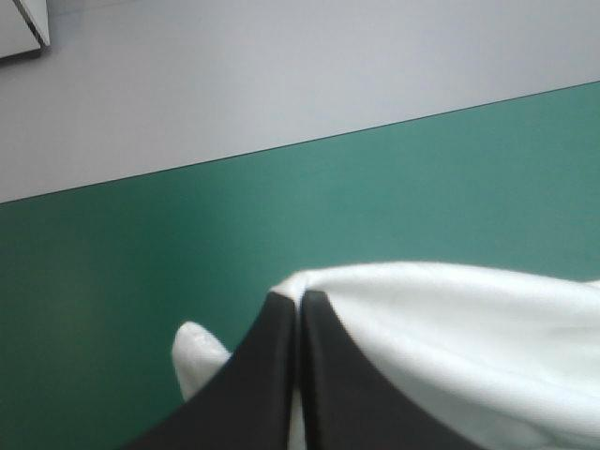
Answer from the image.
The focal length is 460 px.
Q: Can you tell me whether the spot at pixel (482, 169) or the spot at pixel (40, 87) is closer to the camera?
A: spot at pixel (482, 169)
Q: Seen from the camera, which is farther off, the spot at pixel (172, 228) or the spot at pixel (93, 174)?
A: spot at pixel (93, 174)
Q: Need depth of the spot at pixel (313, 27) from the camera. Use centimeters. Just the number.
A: 77.0
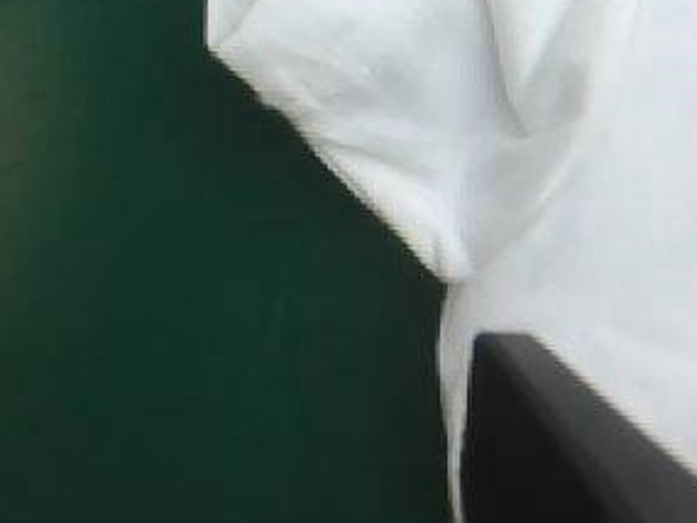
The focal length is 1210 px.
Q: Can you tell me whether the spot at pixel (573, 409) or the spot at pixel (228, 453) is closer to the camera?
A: spot at pixel (573, 409)
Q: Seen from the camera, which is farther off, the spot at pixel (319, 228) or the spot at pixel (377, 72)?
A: spot at pixel (319, 228)
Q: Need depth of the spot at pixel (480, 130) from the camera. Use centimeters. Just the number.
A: 21.6
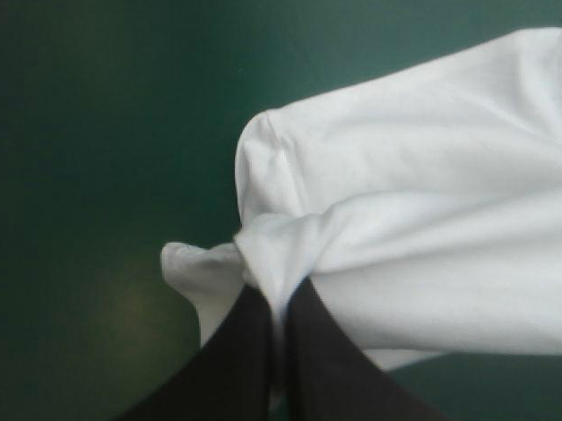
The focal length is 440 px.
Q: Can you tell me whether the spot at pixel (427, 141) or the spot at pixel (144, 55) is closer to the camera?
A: spot at pixel (427, 141)
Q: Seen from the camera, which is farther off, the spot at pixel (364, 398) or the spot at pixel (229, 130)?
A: spot at pixel (229, 130)
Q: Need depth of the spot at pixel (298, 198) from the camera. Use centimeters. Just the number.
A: 23.2
